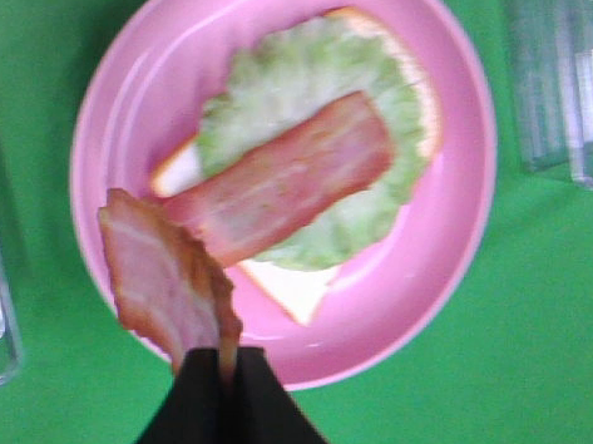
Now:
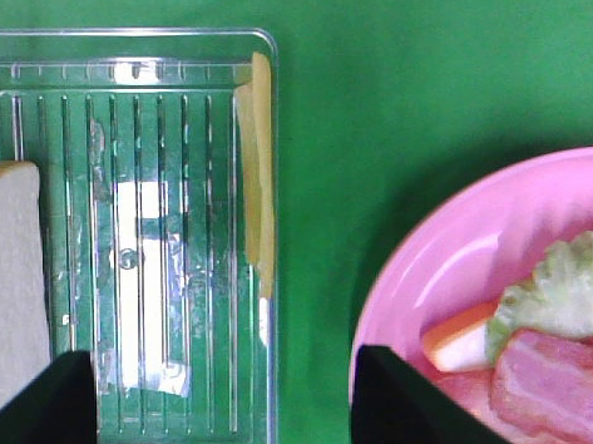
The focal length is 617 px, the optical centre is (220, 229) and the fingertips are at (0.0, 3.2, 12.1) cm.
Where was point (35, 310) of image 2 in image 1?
out of view
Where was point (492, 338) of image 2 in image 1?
[203, 152]
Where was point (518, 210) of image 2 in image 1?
[207, 18]
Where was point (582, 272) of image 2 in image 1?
[266, 73]
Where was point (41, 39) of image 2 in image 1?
out of view
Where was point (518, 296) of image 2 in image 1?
[216, 108]
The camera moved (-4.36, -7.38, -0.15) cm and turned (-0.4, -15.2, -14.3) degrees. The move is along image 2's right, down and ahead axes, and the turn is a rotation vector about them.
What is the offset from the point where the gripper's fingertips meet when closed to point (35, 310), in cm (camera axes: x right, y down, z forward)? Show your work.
Match in image 1: out of view, so can't triangulate
Depth by eye ≈ 27.5 cm
Right of the camera = (x - centre x) × depth / focal length = (35 - 220) × 27.5 / 617 = -8.2 cm
Down from the camera = (y - centre y) × depth / focal length = (310 - 229) × 27.5 / 617 = 3.6 cm
Offset = (right, down, depth) - fingertips = (-8.2, 3.6, 27.5) - (0.0, 3.2, 12.1) = (-8.2, 0.4, 15.4) cm
Between the fingers? no
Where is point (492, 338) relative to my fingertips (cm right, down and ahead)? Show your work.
Match in image 1: (203, 152)
Lens distortion: small
Corrected for the turn = (203, 152) rotated by (0.4, 15.2, 14.3) degrees = (389, 164)
Disparity in y = 164 - 338 = -174 px
Pixels from centre = 164 - 229 = -65 px
Depth = (focal length × move down - pixels from centre × move ahead) / disparity = (617 × (-7.38) - (-65) × (-0.15)) / (-174) = (-4553.46 - 9.75) / (-174) = -4563.21 / (-174) = 26.2 cm
Right of the camera ≈ 11.4 cm
Down from the camera ≈ 4.6 cm
Offset = (right, down, depth) - fingertips = (11.4, 4.6, 26.2) - (0.0, 3.2, 12.1) = (11.4, 1.4, 14.1) cm
Between the fingers? no
